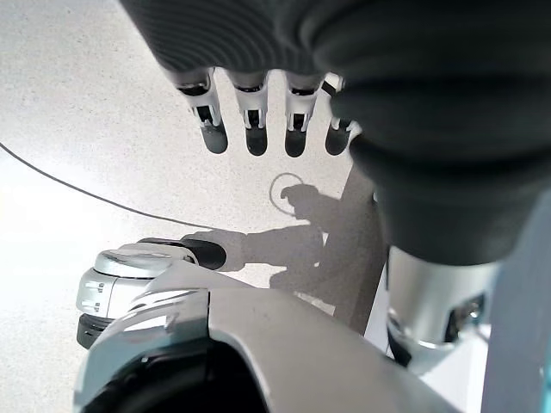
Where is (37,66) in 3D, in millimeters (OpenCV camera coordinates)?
(-435, -298, 496)

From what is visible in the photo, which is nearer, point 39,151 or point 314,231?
point 39,151

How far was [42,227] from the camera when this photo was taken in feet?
1.602

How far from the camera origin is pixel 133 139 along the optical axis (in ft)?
1.791

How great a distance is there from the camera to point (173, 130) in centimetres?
57.5

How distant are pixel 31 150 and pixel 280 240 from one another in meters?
0.522

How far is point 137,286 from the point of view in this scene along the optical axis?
0.771 ft

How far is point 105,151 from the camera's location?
53.0 centimetres

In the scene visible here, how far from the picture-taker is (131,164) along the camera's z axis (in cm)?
54.5

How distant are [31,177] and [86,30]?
0.309 metres

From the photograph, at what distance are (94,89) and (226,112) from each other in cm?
26.5

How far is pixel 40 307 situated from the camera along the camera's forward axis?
1.581 ft

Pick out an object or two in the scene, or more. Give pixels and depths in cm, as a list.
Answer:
- floor (103, 128): 53.0 cm

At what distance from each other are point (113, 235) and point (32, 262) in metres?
0.134

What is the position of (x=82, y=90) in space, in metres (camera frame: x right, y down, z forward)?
(-0.366, -0.264, 0.519)

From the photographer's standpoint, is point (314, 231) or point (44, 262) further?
point (314, 231)

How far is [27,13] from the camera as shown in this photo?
0.494 meters
